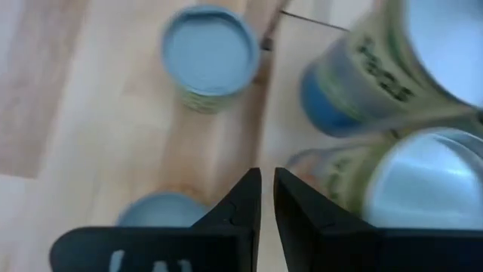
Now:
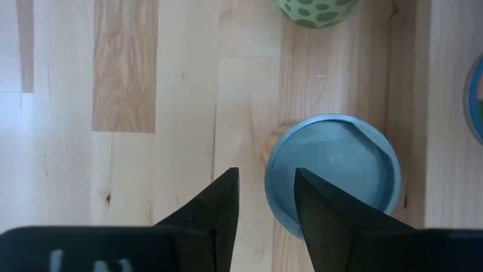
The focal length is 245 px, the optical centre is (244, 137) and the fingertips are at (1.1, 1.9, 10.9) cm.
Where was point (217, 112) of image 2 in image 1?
[104, 169]
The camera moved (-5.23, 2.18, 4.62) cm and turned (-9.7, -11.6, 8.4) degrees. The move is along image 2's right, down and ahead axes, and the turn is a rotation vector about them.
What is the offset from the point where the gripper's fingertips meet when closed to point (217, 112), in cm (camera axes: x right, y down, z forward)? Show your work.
Match in image 1: (104, 169)
Lens distortion: small
With the camera's turn undone = (104, 169) rotated by (9.7, 11.6, -8.4) degrees = (167, 141)
Disparity in x = 167 - 217 = -50 px
Pixels from centre = 167 - 244 = -77 px
Depth = (focal length * move right - pixels from centre * move ahead) / disparity = (245 * (-5.23) - (-77) * 4.62) / (-50) = (-1281.35 - (-355.74)) / (-50) = -925.61 / (-50) = 18.5 cm
Right of the camera = (x - centre x) * depth / focal length = (217 - 244) * 18.5 / 245 = -2.0 cm
Down from the camera = (y - centre y) * depth / focal length = (112 - 137) * 18.5 / 245 = -1.9 cm
From the fingertips = (right, down, depth) - fingertips = (-2.0, -1.9, 18.5) - (1.1, 1.9, 10.9) = (-3.1, -3.8, 7.6) cm
Between the fingers? no
